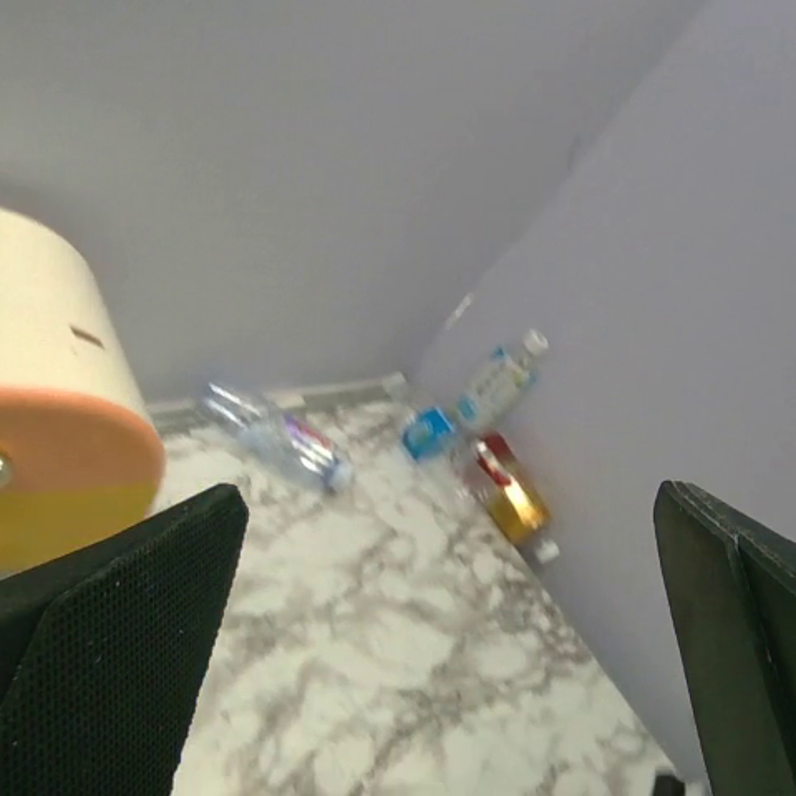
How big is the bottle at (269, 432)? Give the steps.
Physical size ≈ 18.6 cm
Edge pixels: (204, 392), (350, 483)
Size in pixels = √((350 - 204)² + (483 - 392)²) = 172 px
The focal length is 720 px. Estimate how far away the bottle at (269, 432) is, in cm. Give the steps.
Depth = focal length · physical size / size in pixels = 720 · 18.6 / 172 = 77.9 cm
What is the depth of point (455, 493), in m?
0.96
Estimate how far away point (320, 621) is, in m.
0.69
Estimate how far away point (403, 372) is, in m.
1.07
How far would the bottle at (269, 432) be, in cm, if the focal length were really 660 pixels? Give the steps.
Depth = focal length · physical size / size in pixels = 660 · 18.6 / 172 = 71.4 cm
